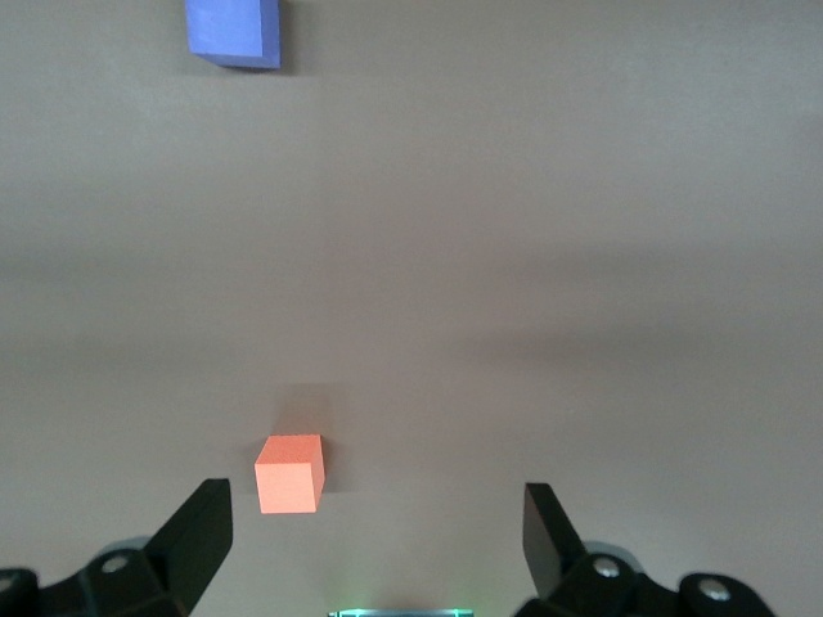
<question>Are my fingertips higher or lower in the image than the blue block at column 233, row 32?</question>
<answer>Lower.</answer>
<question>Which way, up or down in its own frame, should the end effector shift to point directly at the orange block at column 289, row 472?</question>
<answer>Down.</answer>
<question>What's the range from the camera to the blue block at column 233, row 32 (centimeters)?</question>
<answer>Approx. 39.8 cm.</answer>
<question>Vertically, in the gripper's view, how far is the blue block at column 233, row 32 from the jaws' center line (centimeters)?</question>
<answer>Up: 25.5 cm.</answer>
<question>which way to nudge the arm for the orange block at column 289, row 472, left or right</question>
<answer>Left.</answer>
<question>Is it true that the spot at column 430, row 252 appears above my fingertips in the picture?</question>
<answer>Yes.</answer>
